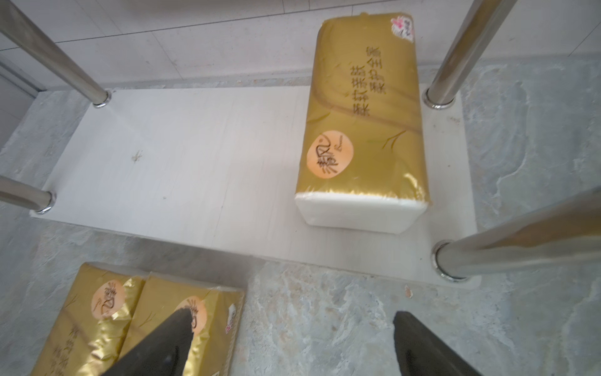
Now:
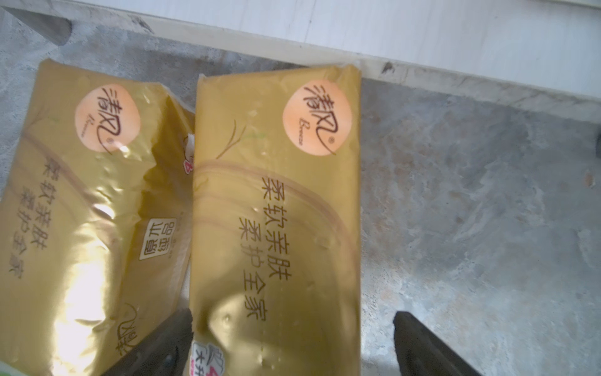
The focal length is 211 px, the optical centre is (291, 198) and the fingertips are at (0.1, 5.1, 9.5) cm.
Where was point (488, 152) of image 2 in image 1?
[345, 278]
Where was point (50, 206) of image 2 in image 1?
[68, 354]
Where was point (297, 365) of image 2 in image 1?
out of view
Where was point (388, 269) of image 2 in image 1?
[291, 372]
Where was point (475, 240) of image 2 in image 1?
[346, 343]
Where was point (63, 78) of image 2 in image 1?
[90, 278]
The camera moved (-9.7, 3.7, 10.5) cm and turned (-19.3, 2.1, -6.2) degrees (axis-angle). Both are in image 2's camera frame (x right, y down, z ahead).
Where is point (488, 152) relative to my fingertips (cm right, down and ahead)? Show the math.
In image 1: (345, 278)
Lens distortion: small
Corrected for the turn = (345, 278) rotated by (19.3, -2.1, 6.2) degrees = (329, 208)
Parallax in x = 329 - 488 = -159 px
Pixels from centre = 329 - 291 = 38 px
Depth = (focal length · move right - pixels from centre · move ahead) / parallax = (211 · (-9.7) - 38 · 10.5) / (-159) = (-2046.7 - 399) / (-159) = -2445.7 / (-159) = 15.4 cm
Right of the camera ≈ 14.5 cm
Down from the camera ≈ -3.2 cm
Offset = (right, down, depth) - fingertips = (14.5, -3.2, 15.4) - (0.1, 5.1, 9.5) = (14.4, -8.3, 5.9) cm
Between the fingers? no
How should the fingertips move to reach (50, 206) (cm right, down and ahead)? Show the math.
In image 1: (68, 354)
Lens distortion: small, but non-square pixels can throw off triangulation
Estimated depth ≈ 10.8 cm
Right of the camera = (x - centre x) · depth / focal length = (50 - 291) · 10.8 / 211 = -12.3 cm
Down from the camera = (y - centre y) · depth / focal length = (206 - 198) · 10.8 / 211 = 0.4 cm
Offset = (right, down, depth) - fingertips = (-12.3, 0.4, 10.8) - (0.1, 5.1, 9.5) = (-12.4, -4.7, 1.3) cm
Between the fingers? no
